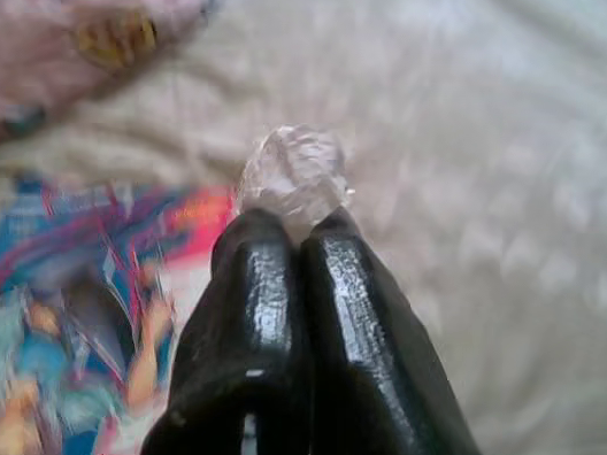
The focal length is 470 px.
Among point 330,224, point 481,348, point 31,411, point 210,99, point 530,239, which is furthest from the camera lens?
point 210,99

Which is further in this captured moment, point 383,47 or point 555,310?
point 383,47

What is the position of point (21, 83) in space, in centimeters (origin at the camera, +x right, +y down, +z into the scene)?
(-22.5, -11.5, 35.4)

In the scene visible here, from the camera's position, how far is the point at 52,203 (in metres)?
0.29

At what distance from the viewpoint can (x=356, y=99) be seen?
15.54 inches

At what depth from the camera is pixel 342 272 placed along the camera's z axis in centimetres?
6.8

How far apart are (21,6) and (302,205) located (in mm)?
414

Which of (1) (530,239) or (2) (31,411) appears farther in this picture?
(1) (530,239)

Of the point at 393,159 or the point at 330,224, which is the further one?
the point at 393,159

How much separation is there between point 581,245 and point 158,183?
0.912 ft

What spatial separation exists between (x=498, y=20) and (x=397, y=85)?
172 millimetres

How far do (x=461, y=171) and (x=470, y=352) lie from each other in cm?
14.1

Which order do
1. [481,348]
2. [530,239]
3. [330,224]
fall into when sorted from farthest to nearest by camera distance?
[530,239] > [481,348] > [330,224]

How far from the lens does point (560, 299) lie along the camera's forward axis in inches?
10.87

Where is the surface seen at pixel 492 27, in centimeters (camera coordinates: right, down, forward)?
(19.4, -20.6, 48.0)

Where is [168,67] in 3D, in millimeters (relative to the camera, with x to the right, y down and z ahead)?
(-124, -146, 413)

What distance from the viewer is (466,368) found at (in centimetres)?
24.8

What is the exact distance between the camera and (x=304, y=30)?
46.5cm

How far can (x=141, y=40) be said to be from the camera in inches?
15.57

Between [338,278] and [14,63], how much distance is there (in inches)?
15.89

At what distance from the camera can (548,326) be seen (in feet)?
0.87

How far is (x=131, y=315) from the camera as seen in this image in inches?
9.60

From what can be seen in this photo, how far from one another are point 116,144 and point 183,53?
0.442ft
